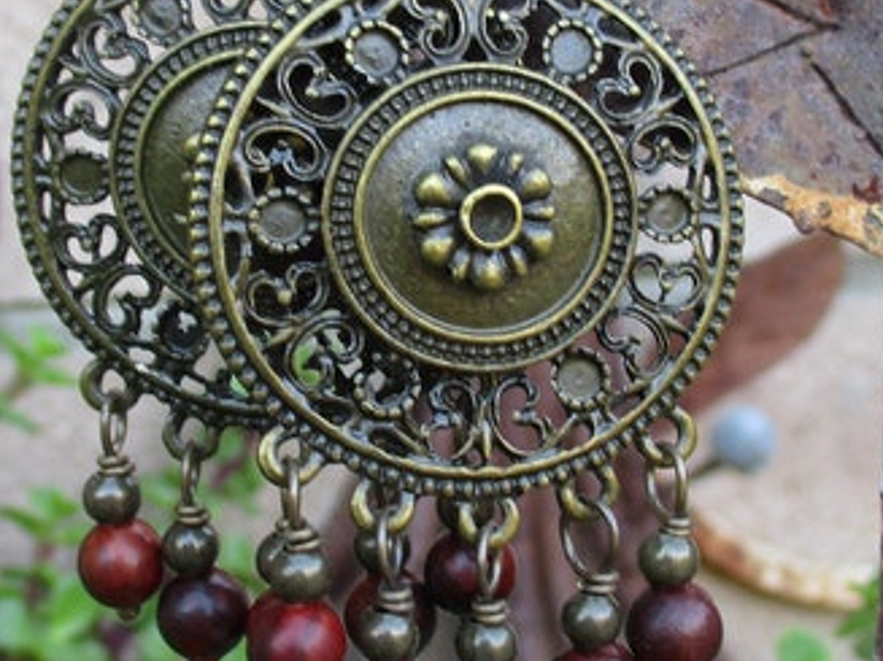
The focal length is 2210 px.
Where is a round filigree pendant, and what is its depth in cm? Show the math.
Location: (465, 219)
Edges: (276, 25), (654, 414)
Size in the image = √((654 - 276)² + (414 - 25)²) = 542 px
True size ≈ 3.5 cm
Depth = focal length · true size / size in the image = 2210 · 3.5 / 542 = 14.3 cm
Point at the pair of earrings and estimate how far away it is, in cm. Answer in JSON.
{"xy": [382, 252], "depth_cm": 14.0}
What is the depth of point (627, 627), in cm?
14.8
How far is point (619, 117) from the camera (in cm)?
14.2
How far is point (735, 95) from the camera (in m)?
0.146
